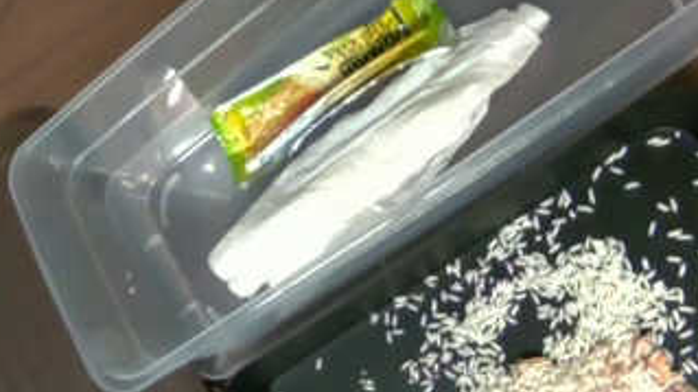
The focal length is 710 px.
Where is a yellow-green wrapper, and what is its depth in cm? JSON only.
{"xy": [375, 47], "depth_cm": 35.8}
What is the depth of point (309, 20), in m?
0.382
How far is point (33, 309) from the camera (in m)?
0.448
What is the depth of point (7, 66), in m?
0.477
